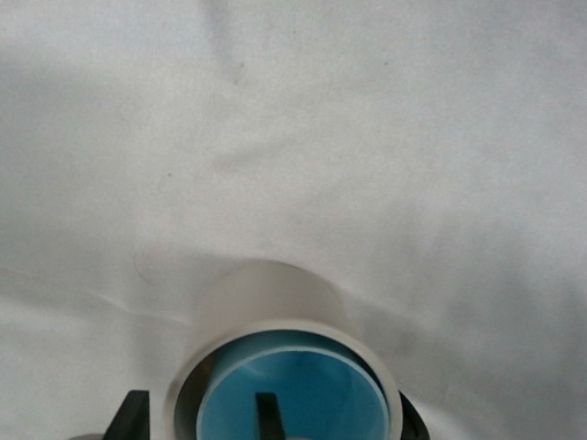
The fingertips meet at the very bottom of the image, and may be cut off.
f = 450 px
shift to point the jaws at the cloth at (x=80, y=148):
66 mm to the left and 113 mm up
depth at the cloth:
228 mm
